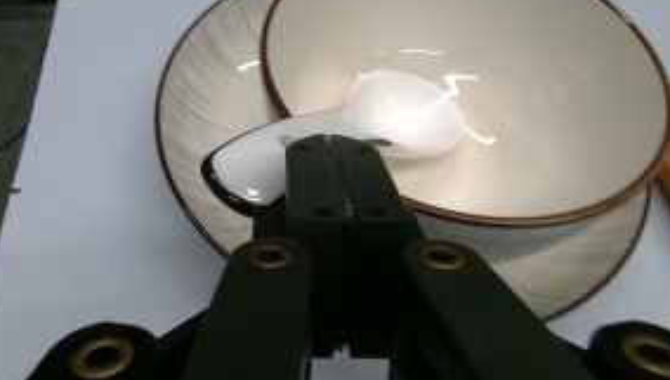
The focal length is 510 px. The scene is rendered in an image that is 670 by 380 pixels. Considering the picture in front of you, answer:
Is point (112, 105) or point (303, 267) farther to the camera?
point (112, 105)

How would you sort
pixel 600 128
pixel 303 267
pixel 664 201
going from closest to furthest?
pixel 303 267, pixel 600 128, pixel 664 201

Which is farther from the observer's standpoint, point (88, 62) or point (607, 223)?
point (88, 62)

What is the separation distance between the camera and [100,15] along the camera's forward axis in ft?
0.816

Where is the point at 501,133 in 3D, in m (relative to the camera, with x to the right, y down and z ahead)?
(0.060, -0.021, 0.191)

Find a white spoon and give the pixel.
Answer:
[397,114]

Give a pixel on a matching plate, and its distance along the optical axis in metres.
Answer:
(208, 97), 0.204 metres

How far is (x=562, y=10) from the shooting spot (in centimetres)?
17.4

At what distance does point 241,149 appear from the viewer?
12.1 centimetres

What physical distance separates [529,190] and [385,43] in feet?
0.241

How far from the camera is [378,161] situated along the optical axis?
0.358 feet

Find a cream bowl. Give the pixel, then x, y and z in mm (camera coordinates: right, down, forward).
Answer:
(468, 74), at (50, -44, 199)

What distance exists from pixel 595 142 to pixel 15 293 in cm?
19.1

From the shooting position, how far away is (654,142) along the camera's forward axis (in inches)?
5.51

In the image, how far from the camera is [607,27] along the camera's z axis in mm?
165

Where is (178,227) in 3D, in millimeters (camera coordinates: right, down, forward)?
(-59, 14, 187)

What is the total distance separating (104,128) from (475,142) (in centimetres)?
15.0

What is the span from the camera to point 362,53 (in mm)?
190

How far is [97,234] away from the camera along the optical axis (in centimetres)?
18.2

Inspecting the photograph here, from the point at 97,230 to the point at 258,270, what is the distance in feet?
0.440
